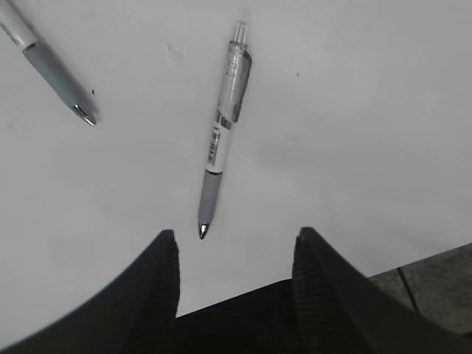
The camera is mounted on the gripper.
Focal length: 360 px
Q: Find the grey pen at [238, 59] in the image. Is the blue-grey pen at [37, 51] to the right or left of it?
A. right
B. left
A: B
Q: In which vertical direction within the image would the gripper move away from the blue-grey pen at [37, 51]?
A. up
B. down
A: B
